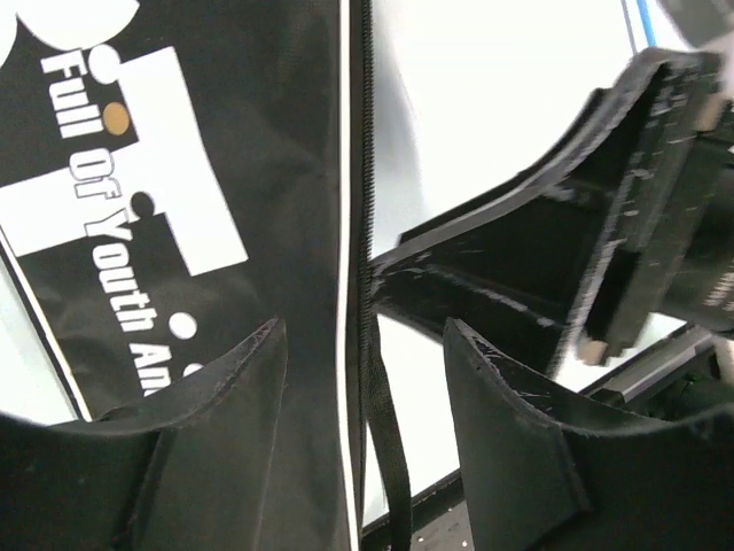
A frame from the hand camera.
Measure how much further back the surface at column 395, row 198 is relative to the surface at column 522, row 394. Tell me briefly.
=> Approximately 21.0 cm.
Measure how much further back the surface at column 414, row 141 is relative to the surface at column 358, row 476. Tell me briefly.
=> Approximately 5.3 cm.
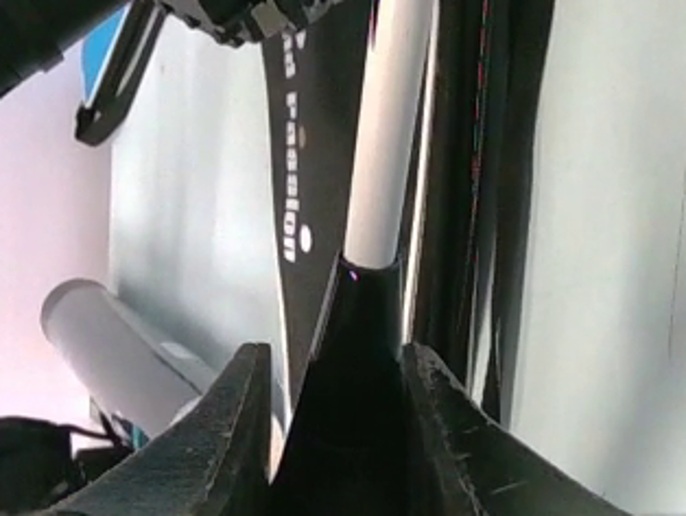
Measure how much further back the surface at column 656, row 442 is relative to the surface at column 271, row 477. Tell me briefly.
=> Approximately 9.8 cm.
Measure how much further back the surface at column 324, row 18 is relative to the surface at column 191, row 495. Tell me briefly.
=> Approximately 22.1 cm.
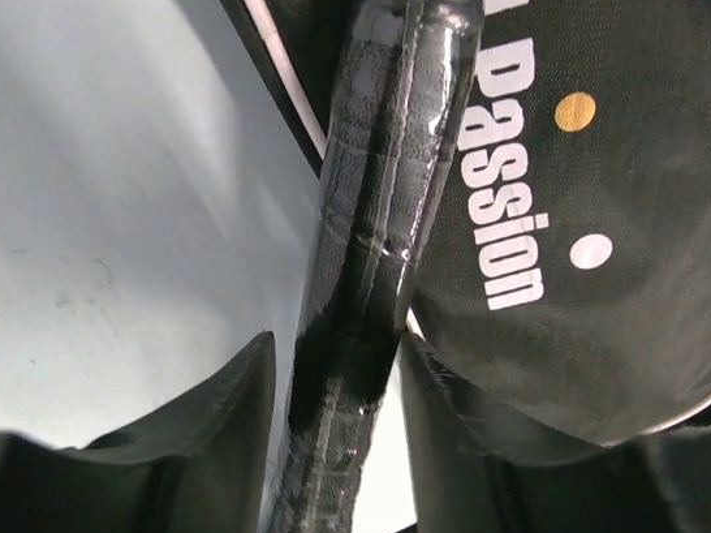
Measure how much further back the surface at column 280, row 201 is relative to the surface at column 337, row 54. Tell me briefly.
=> Approximately 4.1 cm.
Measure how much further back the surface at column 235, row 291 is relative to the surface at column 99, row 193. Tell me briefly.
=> Approximately 2.0 cm.
